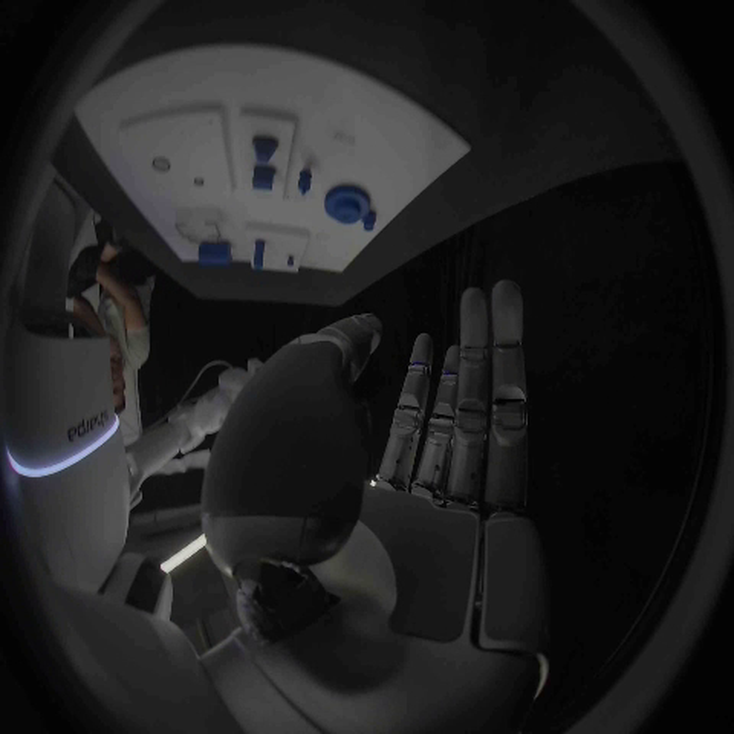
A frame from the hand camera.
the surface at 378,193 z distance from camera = 23.0 cm
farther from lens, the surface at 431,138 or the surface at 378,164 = the surface at 378,164
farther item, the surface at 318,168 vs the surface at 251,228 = the surface at 251,228
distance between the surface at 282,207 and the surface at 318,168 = 8.5 cm
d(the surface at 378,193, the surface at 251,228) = 20.3 cm
